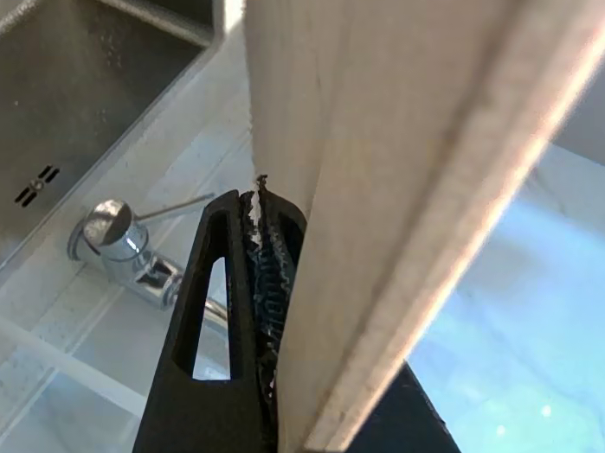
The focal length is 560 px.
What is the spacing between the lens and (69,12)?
23.44 inches

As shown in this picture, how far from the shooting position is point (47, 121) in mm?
524

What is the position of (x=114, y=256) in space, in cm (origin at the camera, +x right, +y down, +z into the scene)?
(-16.1, 2.5, 45.9)

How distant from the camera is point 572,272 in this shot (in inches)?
25.62

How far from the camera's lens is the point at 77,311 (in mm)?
530

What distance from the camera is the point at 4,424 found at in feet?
1.544

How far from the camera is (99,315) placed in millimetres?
536

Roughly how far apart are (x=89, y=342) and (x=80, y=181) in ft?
0.523

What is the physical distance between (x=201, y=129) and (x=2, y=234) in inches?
10.79

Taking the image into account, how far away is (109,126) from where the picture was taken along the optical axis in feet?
1.755

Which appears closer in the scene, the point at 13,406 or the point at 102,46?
the point at 13,406

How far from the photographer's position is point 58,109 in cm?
53.3

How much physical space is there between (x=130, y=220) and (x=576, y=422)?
450 mm

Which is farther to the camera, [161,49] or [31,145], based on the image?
[161,49]

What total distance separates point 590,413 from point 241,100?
496 millimetres

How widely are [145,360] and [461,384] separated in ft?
1.002

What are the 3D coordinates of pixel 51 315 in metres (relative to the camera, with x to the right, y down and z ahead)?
(-0.249, 0.089, 0.519)

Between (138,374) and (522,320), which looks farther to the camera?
(522,320)

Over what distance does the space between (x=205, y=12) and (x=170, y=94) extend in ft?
0.326

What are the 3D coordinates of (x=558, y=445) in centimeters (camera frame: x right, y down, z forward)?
(22.8, 19.9, 54.5)

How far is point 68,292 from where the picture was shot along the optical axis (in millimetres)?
531
